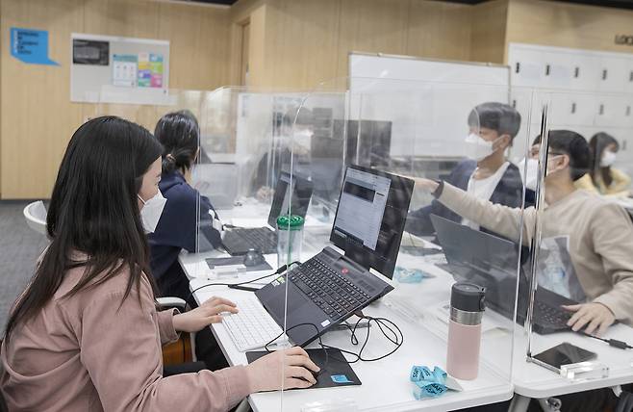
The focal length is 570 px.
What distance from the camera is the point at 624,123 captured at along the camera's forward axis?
5.37m

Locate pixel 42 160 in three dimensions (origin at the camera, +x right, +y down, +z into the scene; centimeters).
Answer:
(-320, -53, 667)

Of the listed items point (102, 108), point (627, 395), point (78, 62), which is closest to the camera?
point (627, 395)

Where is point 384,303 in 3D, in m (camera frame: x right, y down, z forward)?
(0.21, 0.31, 1.80)

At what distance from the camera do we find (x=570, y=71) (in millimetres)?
6172

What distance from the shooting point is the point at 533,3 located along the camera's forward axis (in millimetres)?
5961

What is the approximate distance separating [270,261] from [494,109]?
4.79 feet

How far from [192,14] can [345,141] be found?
4853mm

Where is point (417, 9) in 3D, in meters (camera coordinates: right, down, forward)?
(1.12, -2.19, 6.35)

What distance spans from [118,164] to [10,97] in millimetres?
6195

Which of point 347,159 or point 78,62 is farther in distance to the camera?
point 78,62

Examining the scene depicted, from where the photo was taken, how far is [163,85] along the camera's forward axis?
6941 mm

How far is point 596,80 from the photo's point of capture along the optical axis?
626 cm

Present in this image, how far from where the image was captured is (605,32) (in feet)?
20.6

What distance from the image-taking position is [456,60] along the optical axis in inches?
254

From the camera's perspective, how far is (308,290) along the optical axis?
161 centimetres

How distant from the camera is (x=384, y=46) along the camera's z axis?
628 centimetres

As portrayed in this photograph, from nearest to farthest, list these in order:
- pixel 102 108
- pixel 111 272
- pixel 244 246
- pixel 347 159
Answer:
pixel 111 272
pixel 244 246
pixel 347 159
pixel 102 108

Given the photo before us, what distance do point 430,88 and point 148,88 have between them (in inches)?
188

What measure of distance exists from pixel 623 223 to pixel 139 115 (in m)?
3.51

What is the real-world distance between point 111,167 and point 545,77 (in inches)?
230

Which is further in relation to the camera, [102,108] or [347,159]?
[102,108]
